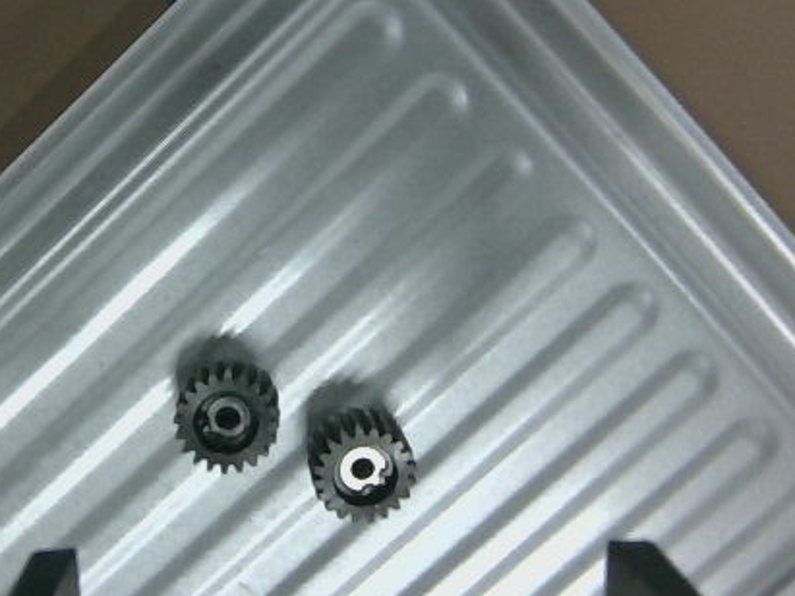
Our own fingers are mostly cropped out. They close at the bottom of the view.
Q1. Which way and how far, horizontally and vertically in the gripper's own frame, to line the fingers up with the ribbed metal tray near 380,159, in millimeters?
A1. 9 to the right and 73 up

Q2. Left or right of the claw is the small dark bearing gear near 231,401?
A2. left

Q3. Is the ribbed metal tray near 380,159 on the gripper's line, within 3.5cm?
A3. No

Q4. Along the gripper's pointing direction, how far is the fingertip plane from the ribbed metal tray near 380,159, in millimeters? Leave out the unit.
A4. 25

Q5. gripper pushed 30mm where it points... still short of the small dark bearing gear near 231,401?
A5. No

